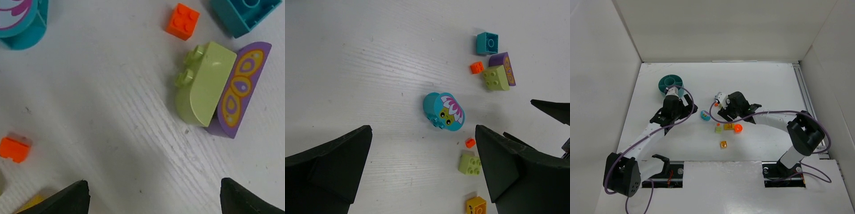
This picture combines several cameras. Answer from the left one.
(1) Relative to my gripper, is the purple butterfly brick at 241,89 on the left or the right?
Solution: right
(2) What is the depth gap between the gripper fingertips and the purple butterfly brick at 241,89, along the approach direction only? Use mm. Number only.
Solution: 58
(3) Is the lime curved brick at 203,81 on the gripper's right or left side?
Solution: right
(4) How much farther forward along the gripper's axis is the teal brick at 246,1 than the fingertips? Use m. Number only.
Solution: 0.113
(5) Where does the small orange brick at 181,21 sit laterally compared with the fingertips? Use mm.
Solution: right by 16
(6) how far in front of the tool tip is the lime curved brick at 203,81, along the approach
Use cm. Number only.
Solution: 5.7
